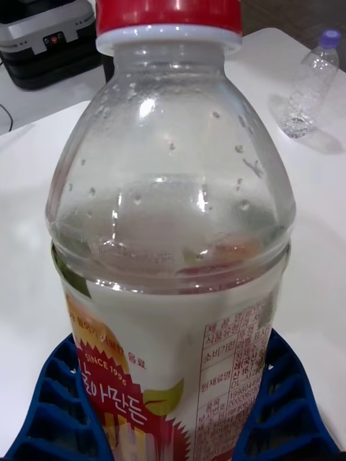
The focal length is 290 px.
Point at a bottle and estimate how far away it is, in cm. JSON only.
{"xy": [315, 75], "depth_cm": 52.3}
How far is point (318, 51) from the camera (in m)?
0.50
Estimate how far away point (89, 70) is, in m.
2.13
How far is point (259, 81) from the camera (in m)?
0.73
